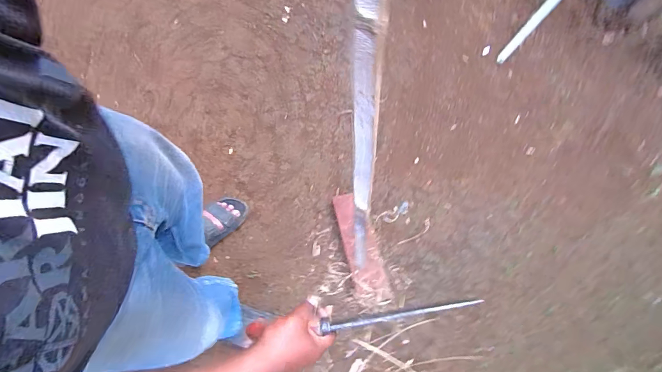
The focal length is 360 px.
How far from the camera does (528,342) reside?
3.709 feet

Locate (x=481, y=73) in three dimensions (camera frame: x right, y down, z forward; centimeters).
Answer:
(59.6, -44.7, 142.2)

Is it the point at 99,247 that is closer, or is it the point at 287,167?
the point at 99,247

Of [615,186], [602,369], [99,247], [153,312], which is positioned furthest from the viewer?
[615,186]

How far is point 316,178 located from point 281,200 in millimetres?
146

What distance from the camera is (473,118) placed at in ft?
4.47

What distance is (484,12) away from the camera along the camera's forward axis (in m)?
1.53

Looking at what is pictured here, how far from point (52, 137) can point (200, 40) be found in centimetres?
138.5

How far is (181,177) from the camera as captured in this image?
0.80m

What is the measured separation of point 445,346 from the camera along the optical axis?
3.691ft

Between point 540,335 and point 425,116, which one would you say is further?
point 425,116

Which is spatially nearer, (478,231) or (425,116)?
(478,231)

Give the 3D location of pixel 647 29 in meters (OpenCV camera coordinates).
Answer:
(1.241, -0.612, 1.407)

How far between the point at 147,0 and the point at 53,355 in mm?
1653

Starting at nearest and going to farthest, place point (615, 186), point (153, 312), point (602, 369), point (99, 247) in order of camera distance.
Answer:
1. point (99, 247)
2. point (153, 312)
3. point (602, 369)
4. point (615, 186)

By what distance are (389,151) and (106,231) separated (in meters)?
1.07

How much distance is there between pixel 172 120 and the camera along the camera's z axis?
49.54 inches

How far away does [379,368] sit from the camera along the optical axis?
1.10 meters

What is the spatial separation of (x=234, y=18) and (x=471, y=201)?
119.0cm

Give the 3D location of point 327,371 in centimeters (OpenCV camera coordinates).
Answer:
(-1.0, 55.1, 106.9)

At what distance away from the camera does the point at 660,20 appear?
1383mm

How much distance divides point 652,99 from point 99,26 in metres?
2.21

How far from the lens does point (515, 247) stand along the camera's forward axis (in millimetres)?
1223
